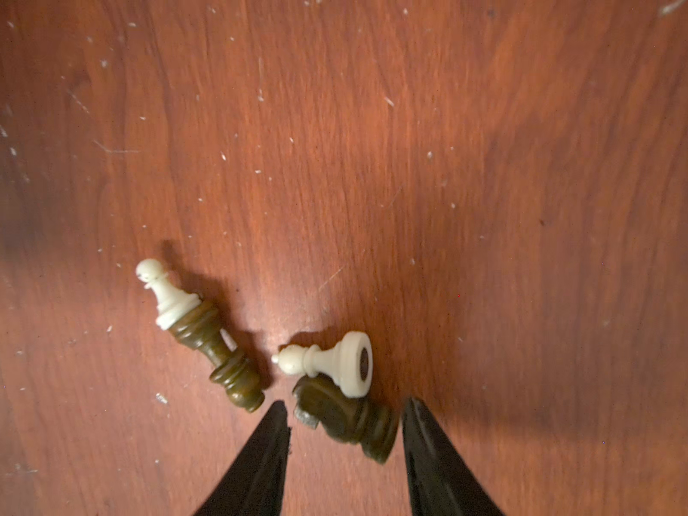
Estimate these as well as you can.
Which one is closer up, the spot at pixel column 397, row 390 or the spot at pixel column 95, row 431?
The spot at pixel column 397, row 390 is in front.
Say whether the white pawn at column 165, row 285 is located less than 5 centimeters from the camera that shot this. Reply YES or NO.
NO
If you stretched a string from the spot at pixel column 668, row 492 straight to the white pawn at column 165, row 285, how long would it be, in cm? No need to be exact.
Looks like 19 centimeters.
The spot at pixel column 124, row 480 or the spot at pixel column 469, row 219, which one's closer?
I'd say the spot at pixel column 469, row 219.
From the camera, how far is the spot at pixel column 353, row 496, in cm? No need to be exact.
About 12 centimeters from the camera.
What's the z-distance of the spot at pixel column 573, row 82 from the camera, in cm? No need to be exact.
About 8 centimeters.
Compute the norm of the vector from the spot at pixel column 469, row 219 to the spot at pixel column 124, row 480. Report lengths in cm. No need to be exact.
About 19 centimeters apart.
